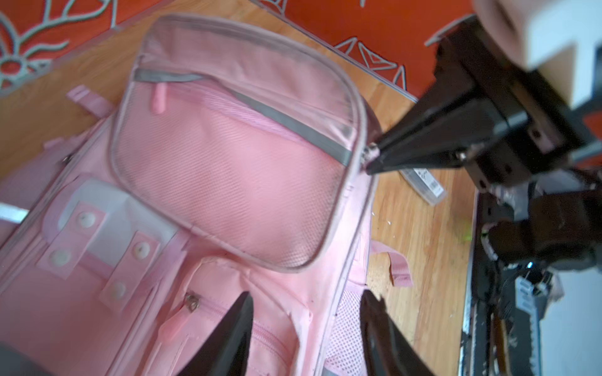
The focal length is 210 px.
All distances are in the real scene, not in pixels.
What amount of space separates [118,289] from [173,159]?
0.108 meters

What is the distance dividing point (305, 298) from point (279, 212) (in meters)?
0.068

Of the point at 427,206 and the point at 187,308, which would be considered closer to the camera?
the point at 187,308

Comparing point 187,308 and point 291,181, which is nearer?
point 291,181

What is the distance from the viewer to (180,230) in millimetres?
187

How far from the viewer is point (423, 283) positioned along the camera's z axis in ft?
1.049

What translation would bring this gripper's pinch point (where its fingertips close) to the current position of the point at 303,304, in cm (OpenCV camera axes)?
(-0.1, 3.9, 7.0)

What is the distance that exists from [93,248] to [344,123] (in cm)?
22.8

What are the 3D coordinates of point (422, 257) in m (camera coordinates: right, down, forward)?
(0.187, 0.115, 0.336)

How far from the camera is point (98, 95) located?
12.38 inches

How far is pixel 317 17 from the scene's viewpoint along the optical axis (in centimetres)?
52.9

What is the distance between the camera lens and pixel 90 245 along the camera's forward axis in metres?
0.180

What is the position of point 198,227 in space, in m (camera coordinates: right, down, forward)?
(-0.087, 0.036, 0.172)

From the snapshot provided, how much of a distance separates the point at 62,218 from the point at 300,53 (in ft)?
0.789

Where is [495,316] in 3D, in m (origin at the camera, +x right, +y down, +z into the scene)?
(0.289, 0.195, 0.321)

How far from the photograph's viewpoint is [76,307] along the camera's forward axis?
0.546 feet

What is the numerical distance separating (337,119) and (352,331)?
0.641 feet

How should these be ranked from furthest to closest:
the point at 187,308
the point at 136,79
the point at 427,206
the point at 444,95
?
the point at 427,206 → the point at 136,79 → the point at 187,308 → the point at 444,95

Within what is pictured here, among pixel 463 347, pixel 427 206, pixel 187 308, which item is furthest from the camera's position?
pixel 427 206

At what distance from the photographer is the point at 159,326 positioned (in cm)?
17.1

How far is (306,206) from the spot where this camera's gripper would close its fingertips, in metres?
0.064

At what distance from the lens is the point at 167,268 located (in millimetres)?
178

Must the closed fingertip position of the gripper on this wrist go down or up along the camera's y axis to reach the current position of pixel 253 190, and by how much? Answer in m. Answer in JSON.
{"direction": "up", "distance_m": 0.044}

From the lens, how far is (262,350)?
0.166 metres

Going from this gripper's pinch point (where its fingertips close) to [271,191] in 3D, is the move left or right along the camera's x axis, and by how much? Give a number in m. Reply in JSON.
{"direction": "left", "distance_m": 0.025}

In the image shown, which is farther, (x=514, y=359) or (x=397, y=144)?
(x=514, y=359)

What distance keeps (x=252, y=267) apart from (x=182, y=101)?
146mm
